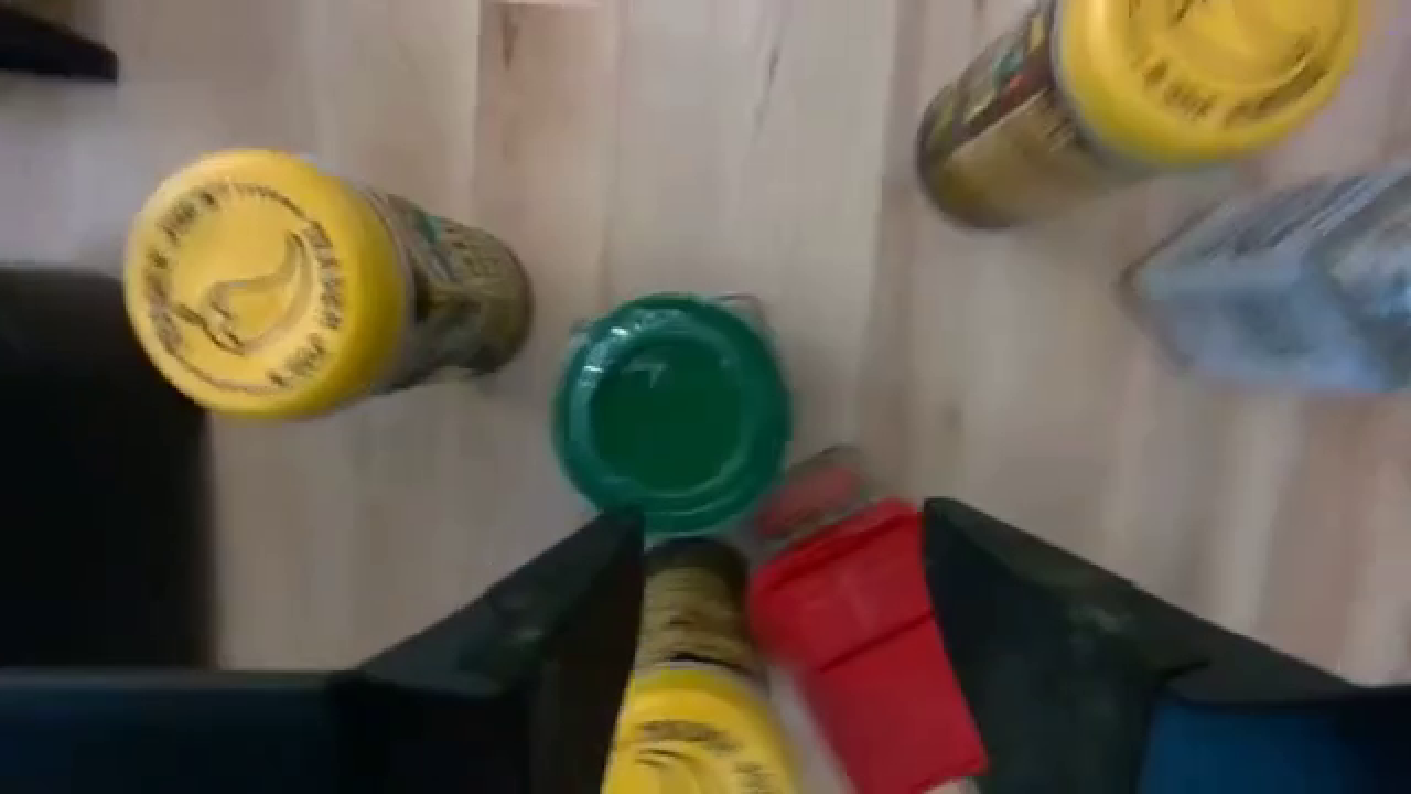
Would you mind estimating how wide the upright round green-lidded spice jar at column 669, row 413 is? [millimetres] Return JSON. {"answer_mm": 47}
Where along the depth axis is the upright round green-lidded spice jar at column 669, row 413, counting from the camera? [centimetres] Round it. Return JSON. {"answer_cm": 14}
